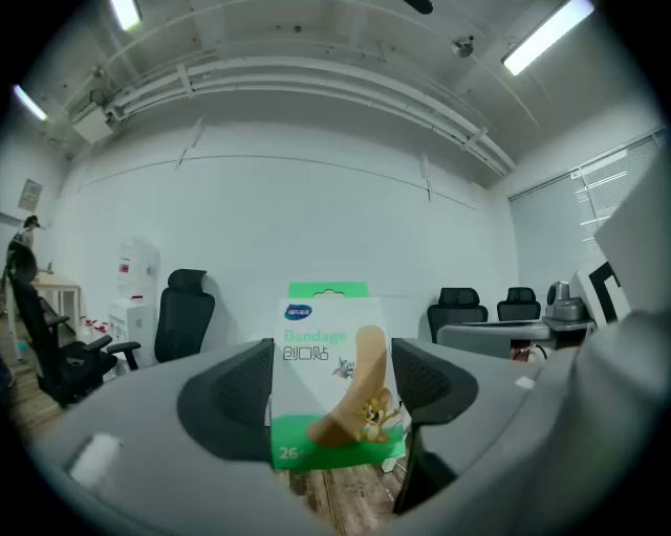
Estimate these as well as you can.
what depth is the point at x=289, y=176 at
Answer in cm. Roughly 114.1 centimetres.
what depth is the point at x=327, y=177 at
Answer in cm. Roughly 120.8 centimetres.
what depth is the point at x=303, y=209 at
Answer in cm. Roughly 113.3 centimetres.
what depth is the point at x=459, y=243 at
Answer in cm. Roughly 145.3 centimetres.
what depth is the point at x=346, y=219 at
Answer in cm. Roughly 119.8 centimetres.
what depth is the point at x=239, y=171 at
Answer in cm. Roughly 105.8 centimetres.
